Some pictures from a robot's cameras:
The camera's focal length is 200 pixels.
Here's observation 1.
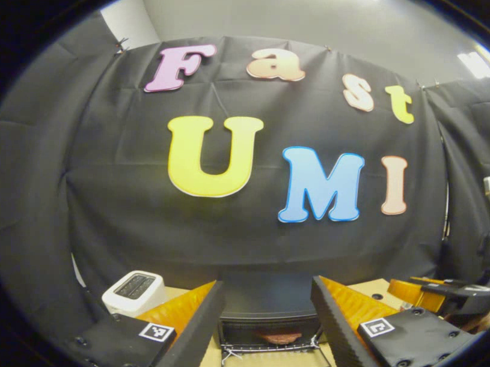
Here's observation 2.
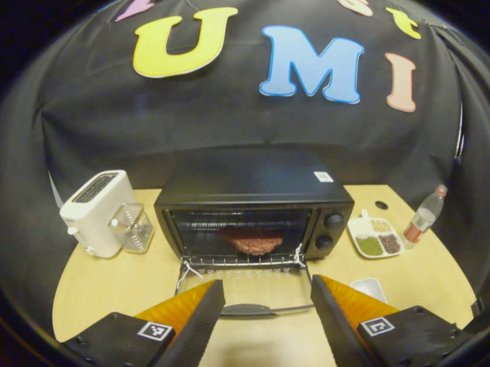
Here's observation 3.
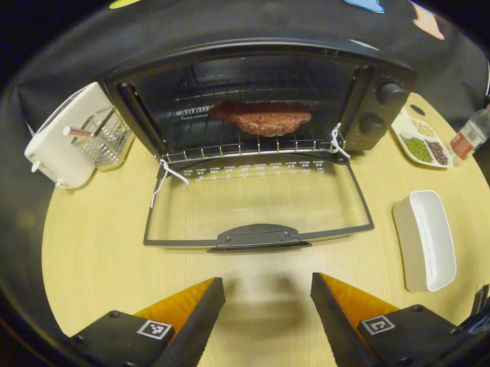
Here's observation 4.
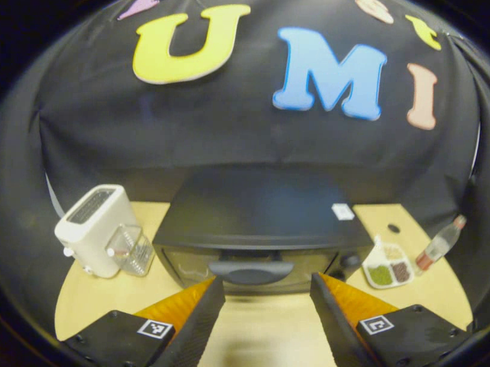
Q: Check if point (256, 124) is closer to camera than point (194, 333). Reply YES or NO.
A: NO
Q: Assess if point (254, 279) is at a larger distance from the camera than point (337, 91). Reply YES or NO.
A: NO
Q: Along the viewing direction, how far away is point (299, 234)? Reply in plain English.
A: The range from the camera to point (299, 234) is 0.256 m.
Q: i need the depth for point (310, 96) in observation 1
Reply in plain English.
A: Point (310, 96) in observation 1 is at a depth of 0.723 m.
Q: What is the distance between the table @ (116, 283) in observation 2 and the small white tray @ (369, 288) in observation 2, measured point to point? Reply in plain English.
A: Going straight from the table @ (116, 283) in observation 2 to the small white tray @ (369, 288) in observation 2 covers 0.573 m.
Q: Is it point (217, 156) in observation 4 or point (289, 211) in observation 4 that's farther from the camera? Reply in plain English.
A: Of point (217, 156) in observation 4 and point (289, 211) in observation 4, the one sitting further away is point (217, 156) in observation 4.
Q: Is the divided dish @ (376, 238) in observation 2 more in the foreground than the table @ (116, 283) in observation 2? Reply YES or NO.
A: NO
